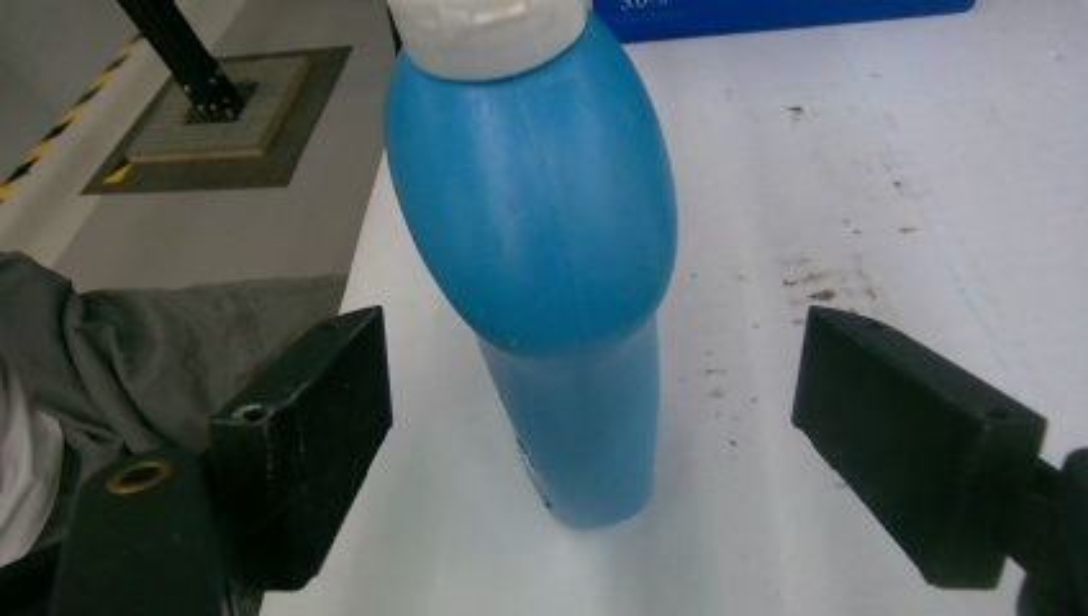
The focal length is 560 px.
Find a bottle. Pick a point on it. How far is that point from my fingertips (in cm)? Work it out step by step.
Where the fingertips would meet: at (587, 340), depth ≈ 11.2 cm
Bottle: at (529, 173), depth ≈ 8.8 cm
Forward = object depth − fingertip depth = 8.8 − 11.2 = -2.4 cm
Right of the fingertips ≈ -1.1 cm
Down from the fingertips ≈ -2.8 cm
Distance = √(forward² + right² + down²) = √((-2.4)² + (-1.1)² + (-2.8)²) = 3.8 cm
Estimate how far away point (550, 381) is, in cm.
11.4
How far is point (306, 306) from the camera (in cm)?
43.0
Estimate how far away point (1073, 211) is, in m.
0.264
